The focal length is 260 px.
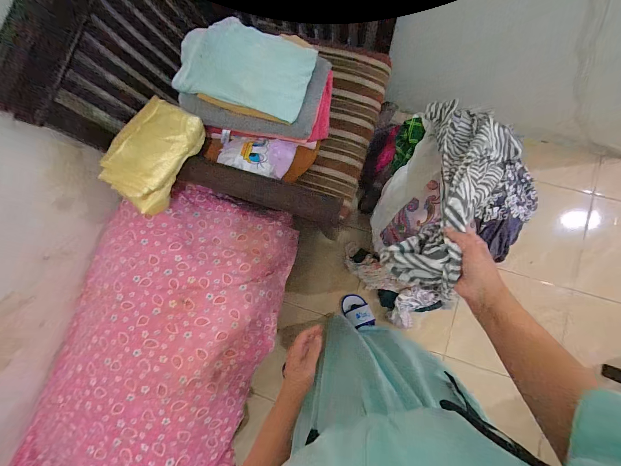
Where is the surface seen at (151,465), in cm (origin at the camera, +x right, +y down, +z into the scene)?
(-35.2, 51.3, 58.4)

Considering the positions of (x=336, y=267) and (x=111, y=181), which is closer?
(x=111, y=181)

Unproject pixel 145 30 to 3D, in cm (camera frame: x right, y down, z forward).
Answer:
(-41.2, -50.6, 66.2)

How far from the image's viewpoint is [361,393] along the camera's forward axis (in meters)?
0.455

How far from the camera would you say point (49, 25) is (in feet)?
1.635

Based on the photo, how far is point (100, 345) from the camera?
624mm

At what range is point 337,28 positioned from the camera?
82.3 cm

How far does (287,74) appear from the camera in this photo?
23.22 inches

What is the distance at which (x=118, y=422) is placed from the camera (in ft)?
1.942

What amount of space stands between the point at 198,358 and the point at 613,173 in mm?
1673

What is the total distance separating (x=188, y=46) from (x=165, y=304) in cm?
59.0

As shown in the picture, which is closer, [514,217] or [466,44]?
[514,217]

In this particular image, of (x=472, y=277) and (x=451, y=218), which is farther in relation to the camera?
(x=451, y=218)

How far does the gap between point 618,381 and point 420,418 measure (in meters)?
1.081

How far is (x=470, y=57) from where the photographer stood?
103.0 centimetres

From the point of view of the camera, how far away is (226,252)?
2.292 ft

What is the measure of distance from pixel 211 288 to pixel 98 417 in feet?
1.199

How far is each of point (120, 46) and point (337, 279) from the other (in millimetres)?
1062

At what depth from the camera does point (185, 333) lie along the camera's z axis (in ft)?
2.010

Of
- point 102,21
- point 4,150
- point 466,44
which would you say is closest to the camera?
point 4,150

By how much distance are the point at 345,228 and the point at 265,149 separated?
58.8cm

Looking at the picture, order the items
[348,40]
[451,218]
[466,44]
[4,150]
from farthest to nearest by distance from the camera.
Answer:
[466,44] → [348,40] → [4,150] → [451,218]

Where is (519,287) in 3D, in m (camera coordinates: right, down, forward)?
(0.861, 0.226, 1.087)
